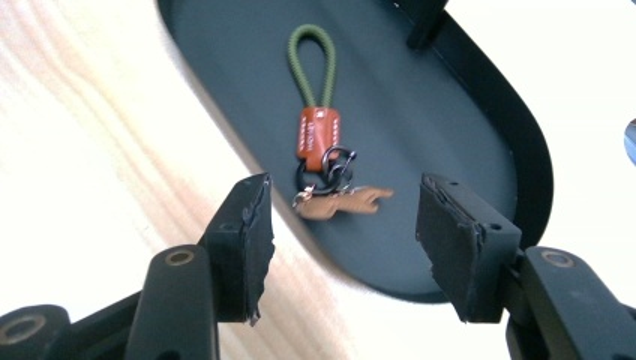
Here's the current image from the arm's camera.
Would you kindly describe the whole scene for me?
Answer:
A keychain with a green loop, a reddish-brown band and a brown animal-shaped charm lies in a dark, rounded tray. The tray rests on a pale surface, part of which has a wood grain. Two black gripper fingers reach in from the bottom of the view.
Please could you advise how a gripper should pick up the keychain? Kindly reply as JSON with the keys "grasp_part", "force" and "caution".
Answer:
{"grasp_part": "the reddish-brown band", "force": "gentle but firm", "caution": "avoid snagging the metal rings or scraping the tray"}
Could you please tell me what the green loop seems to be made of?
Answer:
It seems to be made of braided cord.
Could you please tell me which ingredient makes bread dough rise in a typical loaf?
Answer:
Yeast.
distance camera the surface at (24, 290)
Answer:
About 18.2 cm
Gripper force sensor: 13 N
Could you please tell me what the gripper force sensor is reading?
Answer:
The gripper force sensor is reading 13 N.
